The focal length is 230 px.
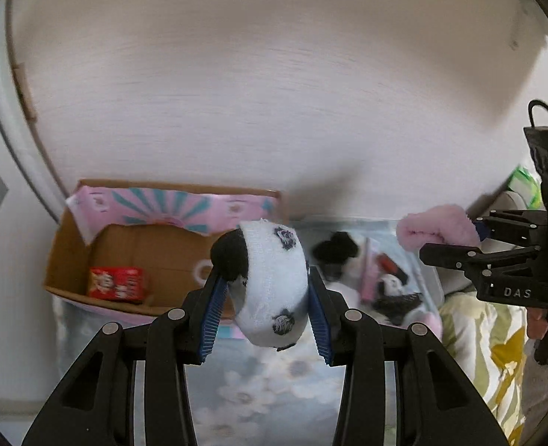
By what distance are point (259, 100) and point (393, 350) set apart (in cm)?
28.4

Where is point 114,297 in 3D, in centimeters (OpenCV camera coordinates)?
(-22.9, 10.6, 25.6)

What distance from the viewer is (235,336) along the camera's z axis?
0.288 m

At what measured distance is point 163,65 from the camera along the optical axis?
18.6 cm

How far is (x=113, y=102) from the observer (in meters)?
0.193

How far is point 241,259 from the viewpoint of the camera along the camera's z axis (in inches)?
4.04

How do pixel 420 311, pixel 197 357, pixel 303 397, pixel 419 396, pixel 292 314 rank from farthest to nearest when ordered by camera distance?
pixel 420 311, pixel 303 397, pixel 292 314, pixel 197 357, pixel 419 396

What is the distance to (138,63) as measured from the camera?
0.171 meters

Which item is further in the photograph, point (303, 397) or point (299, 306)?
point (303, 397)

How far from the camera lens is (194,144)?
11.09 inches

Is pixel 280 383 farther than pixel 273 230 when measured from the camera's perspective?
Yes

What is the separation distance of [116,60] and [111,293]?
0.306 m

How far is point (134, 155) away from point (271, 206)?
8.53 inches

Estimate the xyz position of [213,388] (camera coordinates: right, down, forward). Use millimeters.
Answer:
(-80, 224, 243)

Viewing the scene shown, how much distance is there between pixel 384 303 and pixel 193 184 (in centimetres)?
38.4

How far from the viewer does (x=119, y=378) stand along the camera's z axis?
4.4 cm

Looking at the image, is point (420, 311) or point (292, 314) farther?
point (420, 311)

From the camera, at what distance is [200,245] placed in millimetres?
354

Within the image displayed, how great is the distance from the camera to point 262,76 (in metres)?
0.232

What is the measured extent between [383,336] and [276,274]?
2.06 inches

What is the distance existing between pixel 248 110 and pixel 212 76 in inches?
2.56

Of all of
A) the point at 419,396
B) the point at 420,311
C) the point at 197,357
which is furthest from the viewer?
the point at 420,311

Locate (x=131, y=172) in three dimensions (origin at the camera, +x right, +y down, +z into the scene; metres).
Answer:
(-0.205, -0.075, 0.280)
